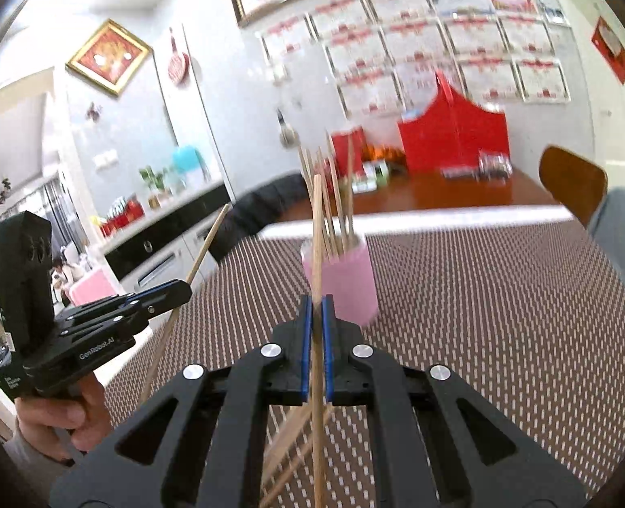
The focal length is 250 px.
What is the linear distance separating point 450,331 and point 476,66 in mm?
1043

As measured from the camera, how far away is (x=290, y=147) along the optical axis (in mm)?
1208

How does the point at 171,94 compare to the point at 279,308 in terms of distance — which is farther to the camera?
the point at 171,94

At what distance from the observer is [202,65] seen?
1.11 metres

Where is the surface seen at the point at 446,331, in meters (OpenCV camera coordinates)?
(0.158, 0.095, 0.257)

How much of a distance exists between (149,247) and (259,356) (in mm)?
1254

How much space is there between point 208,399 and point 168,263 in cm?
129.7

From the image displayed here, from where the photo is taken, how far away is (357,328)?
9.7 cm

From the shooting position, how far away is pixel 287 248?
1.929 feet

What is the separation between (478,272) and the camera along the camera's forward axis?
31.5cm

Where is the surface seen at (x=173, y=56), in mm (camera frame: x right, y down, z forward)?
(-923, -1265, 1051)

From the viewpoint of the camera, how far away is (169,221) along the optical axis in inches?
45.62

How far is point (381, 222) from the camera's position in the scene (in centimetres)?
56.2

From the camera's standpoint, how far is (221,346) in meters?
0.35

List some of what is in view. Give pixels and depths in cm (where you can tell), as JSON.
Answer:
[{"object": "brown chair", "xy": [574, 180]}, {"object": "brown-and-white woven placemat", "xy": [496, 314], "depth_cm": 24.2}, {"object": "pink cup", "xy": [348, 282], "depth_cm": 27.7}]

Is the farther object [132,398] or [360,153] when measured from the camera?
[360,153]

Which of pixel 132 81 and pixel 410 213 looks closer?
pixel 410 213

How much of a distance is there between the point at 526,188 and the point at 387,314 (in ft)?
1.87
